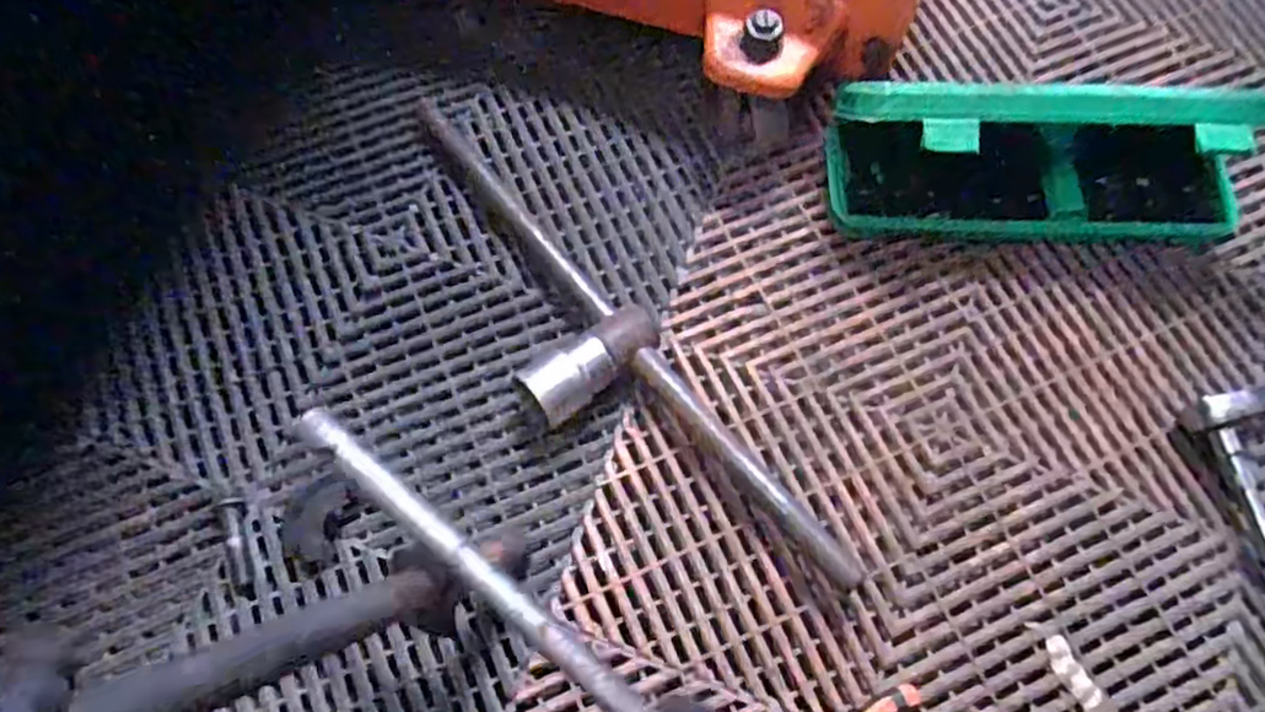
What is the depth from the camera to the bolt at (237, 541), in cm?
51.4
